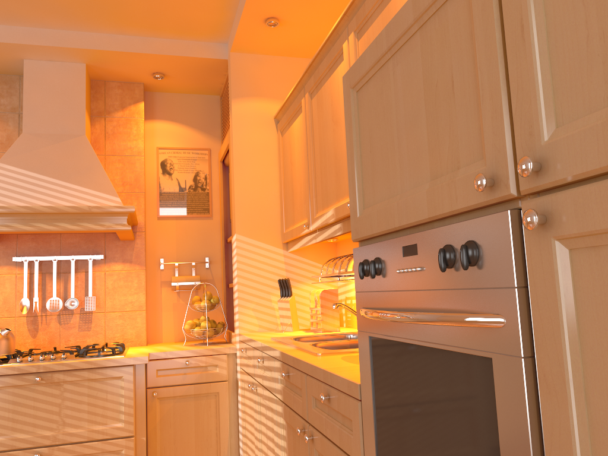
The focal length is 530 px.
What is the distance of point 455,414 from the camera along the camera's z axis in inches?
32.8

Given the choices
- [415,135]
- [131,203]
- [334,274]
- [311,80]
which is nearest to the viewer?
[415,135]

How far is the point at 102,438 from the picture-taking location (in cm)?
263

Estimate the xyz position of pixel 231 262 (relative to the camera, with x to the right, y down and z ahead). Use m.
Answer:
(-0.51, 0.24, 3.67)

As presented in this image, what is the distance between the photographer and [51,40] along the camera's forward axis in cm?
295

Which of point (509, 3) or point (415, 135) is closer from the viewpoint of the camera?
point (509, 3)

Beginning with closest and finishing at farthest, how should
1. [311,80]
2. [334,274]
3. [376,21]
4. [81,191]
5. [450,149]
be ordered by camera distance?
[450,149], [376,21], [334,274], [311,80], [81,191]

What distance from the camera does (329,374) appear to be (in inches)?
55.8

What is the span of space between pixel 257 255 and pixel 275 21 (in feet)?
4.17

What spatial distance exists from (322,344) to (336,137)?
84cm

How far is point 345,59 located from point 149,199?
6.61 ft

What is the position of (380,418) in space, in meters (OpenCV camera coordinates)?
(0.16, 0.40, 1.11)

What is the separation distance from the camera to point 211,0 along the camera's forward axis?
9.00 ft

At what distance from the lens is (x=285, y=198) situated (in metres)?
3.01

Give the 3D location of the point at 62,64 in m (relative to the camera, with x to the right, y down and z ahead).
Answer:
(-1.45, -0.98, 3.14)

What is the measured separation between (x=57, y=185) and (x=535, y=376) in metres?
2.79

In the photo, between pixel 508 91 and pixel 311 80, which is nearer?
pixel 508 91

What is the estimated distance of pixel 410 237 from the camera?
3.17ft

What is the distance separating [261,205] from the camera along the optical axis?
10.0 feet

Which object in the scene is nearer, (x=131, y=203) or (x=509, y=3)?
(x=509, y=3)

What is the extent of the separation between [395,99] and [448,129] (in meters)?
0.21

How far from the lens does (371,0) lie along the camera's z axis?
5.82ft

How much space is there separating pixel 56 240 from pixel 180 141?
1.05m
